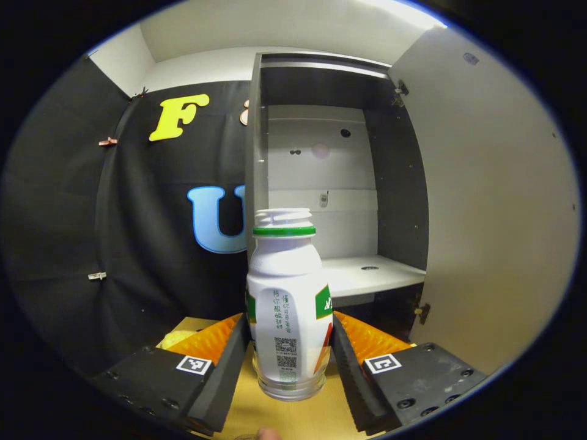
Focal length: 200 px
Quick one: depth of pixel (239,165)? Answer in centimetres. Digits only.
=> 76.6
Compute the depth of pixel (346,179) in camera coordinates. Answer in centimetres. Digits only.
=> 61.7
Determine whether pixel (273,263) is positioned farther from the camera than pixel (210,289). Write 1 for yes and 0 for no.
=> 0
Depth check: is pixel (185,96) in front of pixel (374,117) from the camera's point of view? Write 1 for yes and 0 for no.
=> 0
